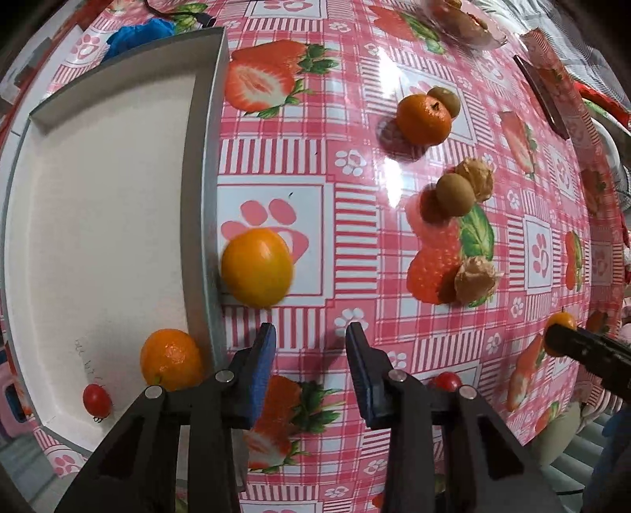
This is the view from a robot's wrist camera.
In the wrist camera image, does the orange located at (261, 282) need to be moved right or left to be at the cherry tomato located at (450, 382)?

right

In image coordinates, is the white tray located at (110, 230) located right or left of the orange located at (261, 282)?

left

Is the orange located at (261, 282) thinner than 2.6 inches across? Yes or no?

yes

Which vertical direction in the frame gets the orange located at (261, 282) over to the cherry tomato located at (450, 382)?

down

